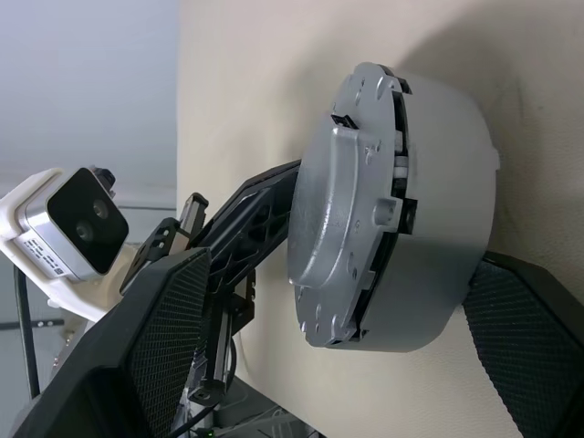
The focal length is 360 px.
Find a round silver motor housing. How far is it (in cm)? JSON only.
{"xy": [394, 204], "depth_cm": 7.5}
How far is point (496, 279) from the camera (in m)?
0.075
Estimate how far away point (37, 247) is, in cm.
13.9
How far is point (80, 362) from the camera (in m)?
0.056
